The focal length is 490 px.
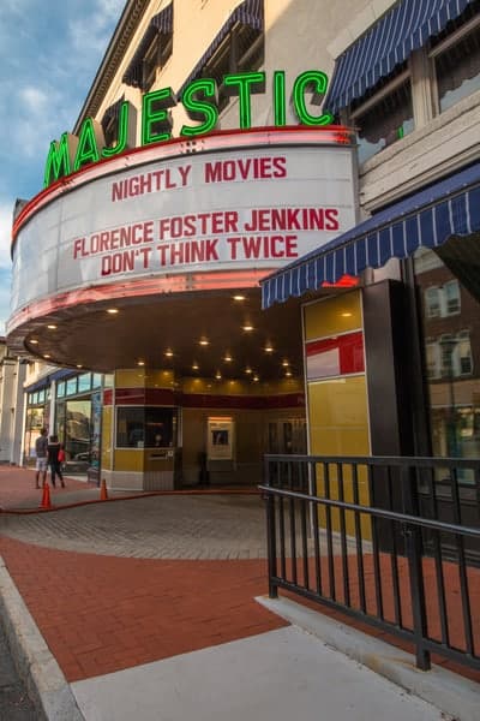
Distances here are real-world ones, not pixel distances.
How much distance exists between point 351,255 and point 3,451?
3361 centimetres

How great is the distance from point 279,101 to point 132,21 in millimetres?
12845

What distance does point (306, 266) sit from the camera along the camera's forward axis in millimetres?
5430

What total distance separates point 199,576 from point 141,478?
32.4ft

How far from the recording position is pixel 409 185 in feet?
22.7

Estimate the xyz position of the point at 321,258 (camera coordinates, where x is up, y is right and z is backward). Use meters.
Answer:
(1.07, 0.86, -5.18)

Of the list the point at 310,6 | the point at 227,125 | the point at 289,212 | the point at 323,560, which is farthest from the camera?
the point at 227,125

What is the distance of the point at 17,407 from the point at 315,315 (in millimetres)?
27547

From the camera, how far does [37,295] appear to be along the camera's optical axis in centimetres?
938

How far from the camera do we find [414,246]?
13.4ft

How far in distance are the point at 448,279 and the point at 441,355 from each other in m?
1.01

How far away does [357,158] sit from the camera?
7.79 m

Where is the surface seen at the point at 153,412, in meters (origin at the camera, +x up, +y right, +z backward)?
(-1.67, -2.79, -15.70)

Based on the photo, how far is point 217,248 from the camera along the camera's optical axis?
7691 millimetres

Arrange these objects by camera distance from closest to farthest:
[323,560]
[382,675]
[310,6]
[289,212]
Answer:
1. [382,675]
2. [323,560]
3. [289,212]
4. [310,6]

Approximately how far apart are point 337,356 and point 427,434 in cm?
175

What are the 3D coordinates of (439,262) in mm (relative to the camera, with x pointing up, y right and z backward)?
(1320, 2697, -6609)

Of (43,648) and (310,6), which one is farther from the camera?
(310,6)

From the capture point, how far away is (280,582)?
439 cm

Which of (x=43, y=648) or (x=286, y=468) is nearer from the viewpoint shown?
(x=43, y=648)

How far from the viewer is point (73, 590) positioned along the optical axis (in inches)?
207

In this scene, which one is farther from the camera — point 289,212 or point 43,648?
point 289,212

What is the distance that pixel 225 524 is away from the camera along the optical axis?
9.17 meters
